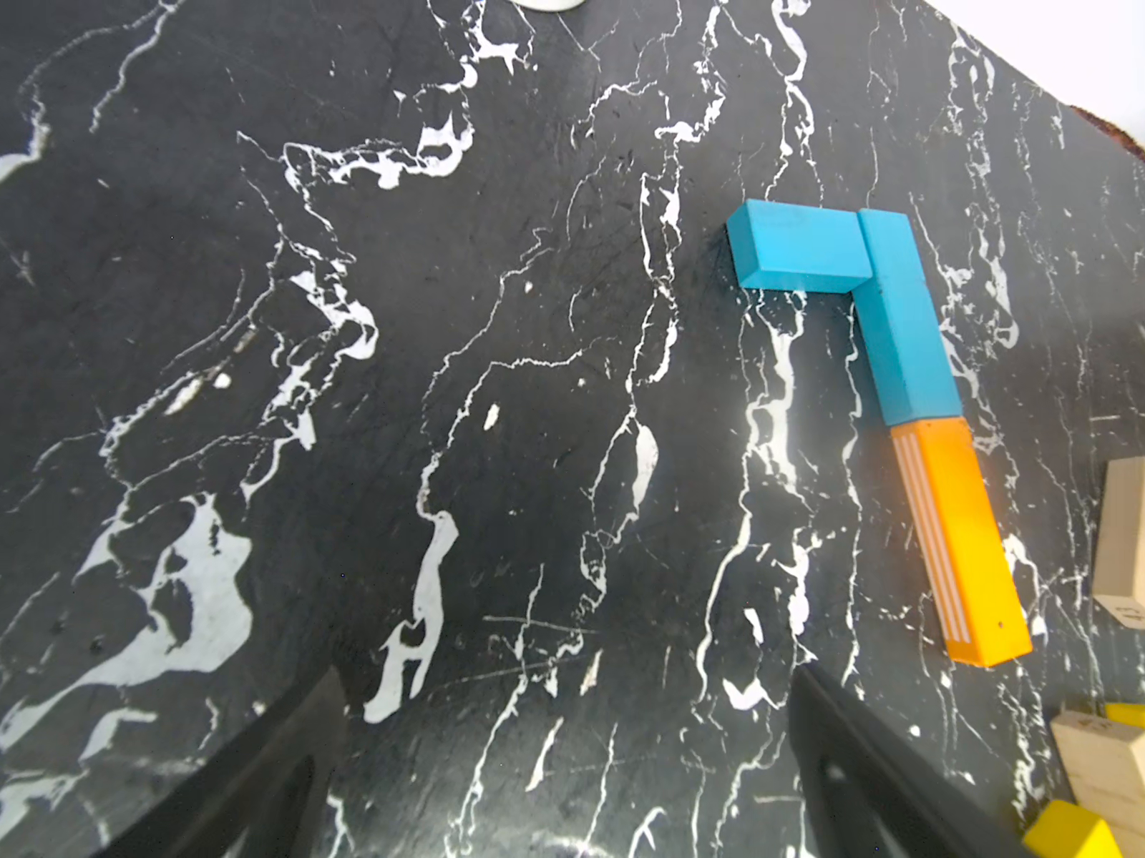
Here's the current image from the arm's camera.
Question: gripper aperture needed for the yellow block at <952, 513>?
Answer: Probably around 3.1 cm.

